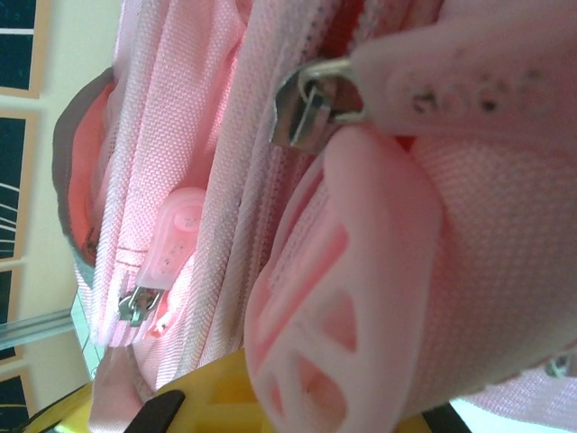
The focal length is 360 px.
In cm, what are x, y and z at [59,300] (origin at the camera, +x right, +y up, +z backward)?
(-51.5, -18.1, -79.3)

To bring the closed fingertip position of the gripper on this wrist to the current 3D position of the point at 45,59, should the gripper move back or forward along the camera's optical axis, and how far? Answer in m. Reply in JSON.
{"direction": "forward", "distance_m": 0.301}

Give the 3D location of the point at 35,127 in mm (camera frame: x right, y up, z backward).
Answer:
(-324, 119, -452)

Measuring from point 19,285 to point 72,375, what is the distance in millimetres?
250

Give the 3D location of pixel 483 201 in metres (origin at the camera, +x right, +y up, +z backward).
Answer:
(0.028, 0.003, -0.050)

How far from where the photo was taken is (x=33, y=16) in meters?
0.360

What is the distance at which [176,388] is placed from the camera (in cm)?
6.4

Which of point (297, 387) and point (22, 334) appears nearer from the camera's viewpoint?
point (297, 387)

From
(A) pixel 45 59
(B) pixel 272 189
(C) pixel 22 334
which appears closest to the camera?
(B) pixel 272 189

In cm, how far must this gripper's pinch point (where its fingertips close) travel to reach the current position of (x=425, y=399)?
4.3

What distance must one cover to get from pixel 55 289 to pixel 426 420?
87.4cm

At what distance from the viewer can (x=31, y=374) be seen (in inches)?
30.16

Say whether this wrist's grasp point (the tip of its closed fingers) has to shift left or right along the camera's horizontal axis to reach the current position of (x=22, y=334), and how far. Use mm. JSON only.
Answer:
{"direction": "left", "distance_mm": 598}

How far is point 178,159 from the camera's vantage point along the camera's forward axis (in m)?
0.118

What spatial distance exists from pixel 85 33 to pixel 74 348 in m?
0.726

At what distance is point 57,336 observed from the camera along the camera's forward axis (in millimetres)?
832

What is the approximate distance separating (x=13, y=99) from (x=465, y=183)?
0.519m

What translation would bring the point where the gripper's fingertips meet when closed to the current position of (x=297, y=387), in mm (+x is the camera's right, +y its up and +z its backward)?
(0, 7, 35)

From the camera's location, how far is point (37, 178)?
51.1cm

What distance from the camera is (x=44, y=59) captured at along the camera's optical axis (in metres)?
0.395

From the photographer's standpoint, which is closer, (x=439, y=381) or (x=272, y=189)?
(x=439, y=381)

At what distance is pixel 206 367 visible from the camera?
7.1 cm

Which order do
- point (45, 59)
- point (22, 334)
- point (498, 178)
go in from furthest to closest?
1. point (22, 334)
2. point (45, 59)
3. point (498, 178)

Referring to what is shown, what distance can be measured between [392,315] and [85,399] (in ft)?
0.783

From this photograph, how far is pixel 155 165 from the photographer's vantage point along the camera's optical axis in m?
0.118

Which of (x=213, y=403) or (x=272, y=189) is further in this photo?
(x=272, y=189)
